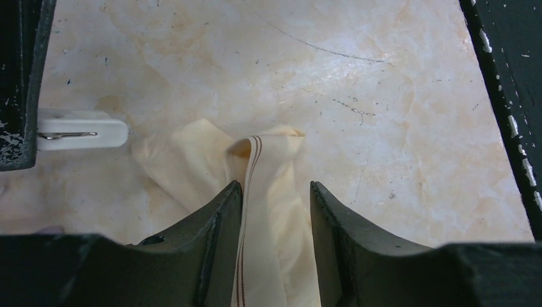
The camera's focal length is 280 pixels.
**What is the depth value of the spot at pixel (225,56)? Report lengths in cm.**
about 20.9 cm

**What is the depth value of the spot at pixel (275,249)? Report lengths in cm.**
about 17.2 cm

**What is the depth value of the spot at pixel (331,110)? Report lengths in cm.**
about 20.2 cm

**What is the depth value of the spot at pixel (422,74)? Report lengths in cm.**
about 20.0 cm

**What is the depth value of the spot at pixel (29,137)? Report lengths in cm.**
about 10.9 cm

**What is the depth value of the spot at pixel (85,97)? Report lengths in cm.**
about 21.4 cm

